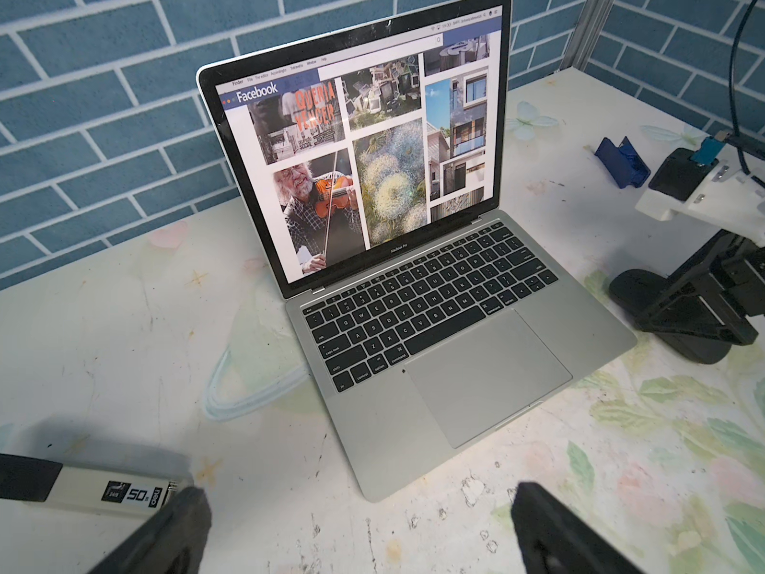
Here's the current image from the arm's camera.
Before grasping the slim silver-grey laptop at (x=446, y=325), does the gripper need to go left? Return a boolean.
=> False
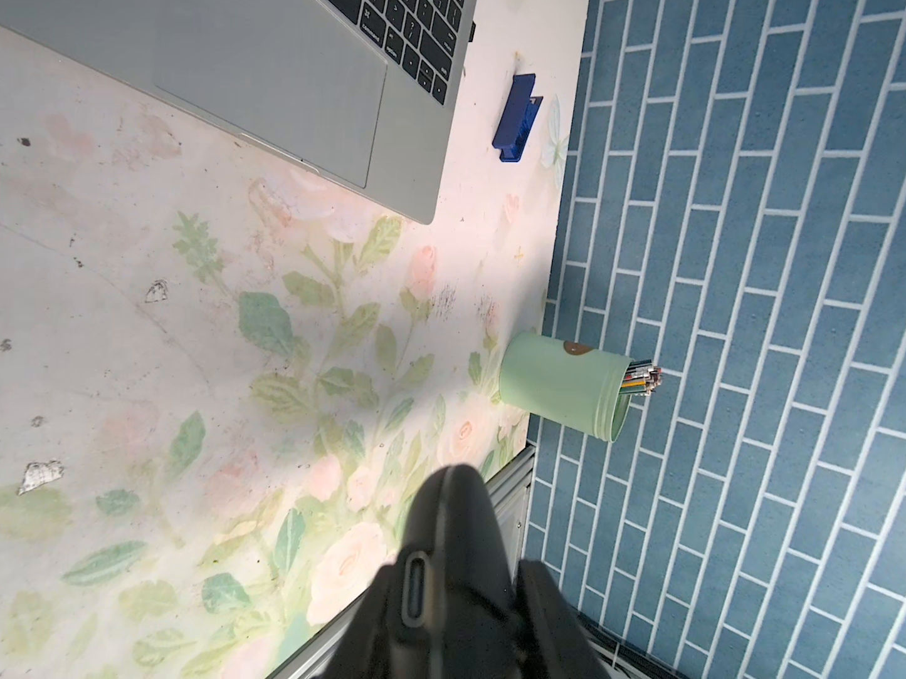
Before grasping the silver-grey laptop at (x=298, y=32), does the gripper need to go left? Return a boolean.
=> True
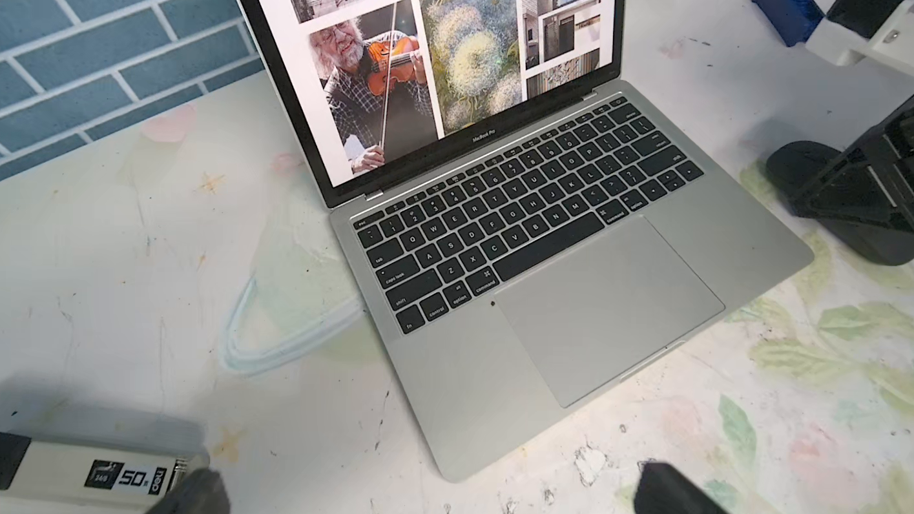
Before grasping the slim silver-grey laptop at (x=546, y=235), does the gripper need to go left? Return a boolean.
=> False
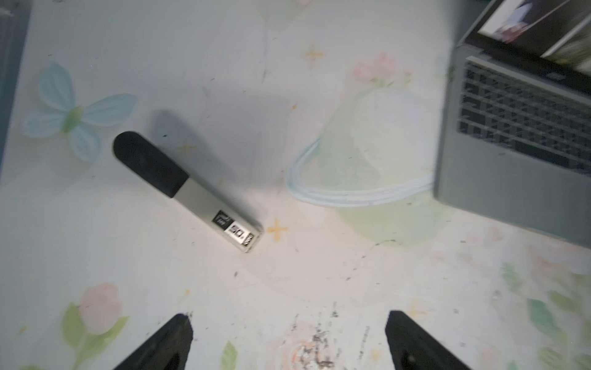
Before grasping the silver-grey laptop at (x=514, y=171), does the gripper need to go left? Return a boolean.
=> False
